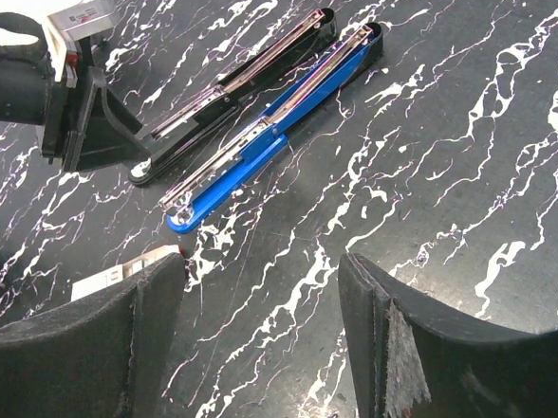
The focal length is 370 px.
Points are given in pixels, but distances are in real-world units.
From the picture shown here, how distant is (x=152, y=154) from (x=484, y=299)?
1.161 feet

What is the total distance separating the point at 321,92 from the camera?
0.369 metres

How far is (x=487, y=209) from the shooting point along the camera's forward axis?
0.293 meters

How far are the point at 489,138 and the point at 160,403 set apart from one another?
0.371 meters

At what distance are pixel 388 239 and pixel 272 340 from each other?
13.1 centimetres

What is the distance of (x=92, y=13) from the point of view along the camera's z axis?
263 mm

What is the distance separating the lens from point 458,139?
0.321 m

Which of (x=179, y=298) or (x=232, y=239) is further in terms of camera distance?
(x=232, y=239)

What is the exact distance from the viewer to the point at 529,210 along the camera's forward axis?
11.09 inches

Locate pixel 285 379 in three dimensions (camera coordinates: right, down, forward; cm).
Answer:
(0.5, 14.1, 30.3)

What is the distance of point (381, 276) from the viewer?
11.3cm

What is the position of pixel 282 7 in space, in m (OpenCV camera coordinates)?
(0.004, -0.245, 0.456)

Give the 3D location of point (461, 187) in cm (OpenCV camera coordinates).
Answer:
(15.1, -1.8, 30.6)

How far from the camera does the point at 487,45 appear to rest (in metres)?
0.341

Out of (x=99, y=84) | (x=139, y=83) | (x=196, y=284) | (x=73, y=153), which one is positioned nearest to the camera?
(x=99, y=84)

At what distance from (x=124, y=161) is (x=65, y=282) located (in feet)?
0.577

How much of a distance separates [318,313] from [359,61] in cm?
24.2

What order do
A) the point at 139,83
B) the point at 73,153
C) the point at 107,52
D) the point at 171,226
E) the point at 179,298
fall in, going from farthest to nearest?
the point at 107,52 → the point at 139,83 → the point at 171,226 → the point at 73,153 → the point at 179,298

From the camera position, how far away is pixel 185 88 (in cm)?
46.8

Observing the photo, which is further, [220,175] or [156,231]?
[156,231]

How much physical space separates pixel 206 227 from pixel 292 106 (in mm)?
150

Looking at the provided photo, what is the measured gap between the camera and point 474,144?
31.5cm
